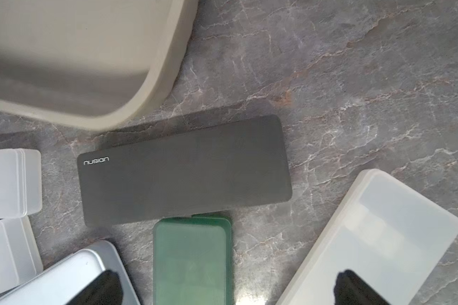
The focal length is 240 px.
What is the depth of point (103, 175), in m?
0.22
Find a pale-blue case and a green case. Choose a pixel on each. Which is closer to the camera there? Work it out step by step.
Pale-blue case: pixel (42, 304), depth ≈ 22.2 cm
Green case: pixel (192, 293), depth ≈ 20.0 cm
Compare the depths: 20.0 < 22.2
Answer: green case
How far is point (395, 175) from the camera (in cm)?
19.9
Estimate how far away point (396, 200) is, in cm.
17.6
